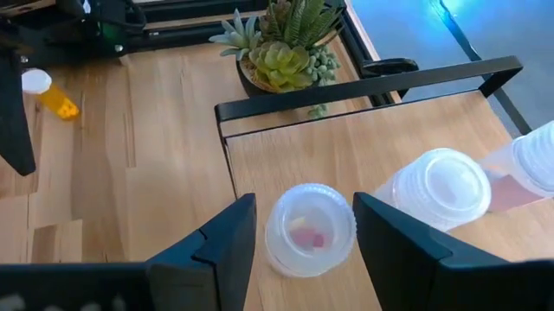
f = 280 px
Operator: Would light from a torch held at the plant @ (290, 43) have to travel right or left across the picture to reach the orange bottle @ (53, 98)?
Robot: left
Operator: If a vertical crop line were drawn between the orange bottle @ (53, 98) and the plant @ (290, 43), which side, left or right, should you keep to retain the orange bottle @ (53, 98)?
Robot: left
